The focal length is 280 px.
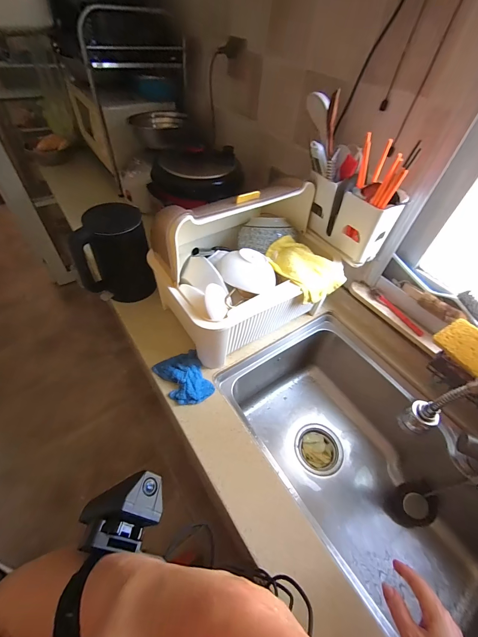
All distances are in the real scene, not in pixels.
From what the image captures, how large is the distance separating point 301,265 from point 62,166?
117.0cm

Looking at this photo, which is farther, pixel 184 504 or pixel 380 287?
pixel 184 504

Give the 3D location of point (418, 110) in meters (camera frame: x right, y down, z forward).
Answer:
(0.344, -0.399, 0.528)

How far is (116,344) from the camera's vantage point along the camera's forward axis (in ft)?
5.108

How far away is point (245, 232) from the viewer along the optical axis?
729 mm

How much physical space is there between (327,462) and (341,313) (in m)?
0.445

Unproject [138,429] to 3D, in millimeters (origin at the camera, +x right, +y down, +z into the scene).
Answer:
(-497, 551, 1365)

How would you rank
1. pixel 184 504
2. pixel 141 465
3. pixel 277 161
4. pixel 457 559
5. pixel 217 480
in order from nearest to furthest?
pixel 217 480, pixel 457 559, pixel 277 161, pixel 184 504, pixel 141 465

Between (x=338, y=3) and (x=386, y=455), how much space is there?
3.585 feet

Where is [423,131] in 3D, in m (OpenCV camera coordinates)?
(0.358, -0.363, 0.537)

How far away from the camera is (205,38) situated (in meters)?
0.886

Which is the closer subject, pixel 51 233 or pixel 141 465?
pixel 141 465

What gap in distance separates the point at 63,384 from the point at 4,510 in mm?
545

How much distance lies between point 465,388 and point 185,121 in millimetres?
1186

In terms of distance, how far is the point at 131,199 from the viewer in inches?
40.73

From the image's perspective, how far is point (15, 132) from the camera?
1336 millimetres

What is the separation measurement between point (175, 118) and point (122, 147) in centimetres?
22.8

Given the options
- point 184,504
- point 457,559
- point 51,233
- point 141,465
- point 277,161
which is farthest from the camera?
point 51,233

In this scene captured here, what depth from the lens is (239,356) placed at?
70.3 centimetres

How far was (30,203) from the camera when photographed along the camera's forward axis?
151.2cm

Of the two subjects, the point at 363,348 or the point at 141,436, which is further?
the point at 141,436

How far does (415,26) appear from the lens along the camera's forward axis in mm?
483

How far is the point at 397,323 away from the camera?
2.335ft
